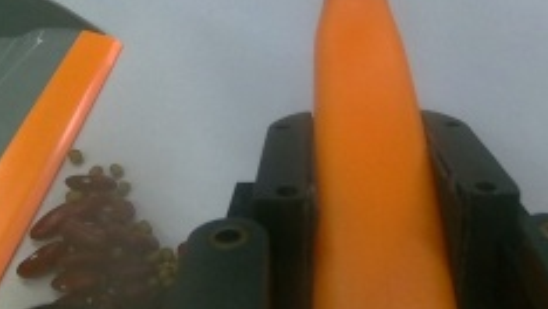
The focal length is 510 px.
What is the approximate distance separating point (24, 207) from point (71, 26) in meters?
0.093

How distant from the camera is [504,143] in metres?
0.182

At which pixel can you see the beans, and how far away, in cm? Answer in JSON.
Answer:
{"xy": [92, 230], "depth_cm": 16.6}

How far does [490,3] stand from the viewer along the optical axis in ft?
0.767

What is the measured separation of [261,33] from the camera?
0.223 m

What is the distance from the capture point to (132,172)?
0.591ft

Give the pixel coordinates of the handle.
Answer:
(366,78)

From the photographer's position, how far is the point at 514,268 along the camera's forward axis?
7.0 centimetres

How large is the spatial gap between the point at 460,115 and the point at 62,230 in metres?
0.145

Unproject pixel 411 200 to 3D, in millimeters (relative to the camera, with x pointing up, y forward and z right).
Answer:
(-7, 83, 23)

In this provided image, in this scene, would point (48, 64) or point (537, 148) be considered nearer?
point (537, 148)

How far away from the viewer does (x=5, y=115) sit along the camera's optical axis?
197 mm

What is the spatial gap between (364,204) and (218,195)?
0.095m

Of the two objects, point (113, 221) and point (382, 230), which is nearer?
point (382, 230)

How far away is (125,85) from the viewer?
207mm

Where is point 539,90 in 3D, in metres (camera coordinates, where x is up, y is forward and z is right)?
(0.026, 0.198, 0.108)

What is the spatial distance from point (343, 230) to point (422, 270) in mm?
14

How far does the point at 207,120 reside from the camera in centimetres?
19.3

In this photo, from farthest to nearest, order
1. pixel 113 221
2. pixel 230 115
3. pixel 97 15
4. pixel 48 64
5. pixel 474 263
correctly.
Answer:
pixel 97 15 > pixel 48 64 > pixel 230 115 > pixel 113 221 > pixel 474 263
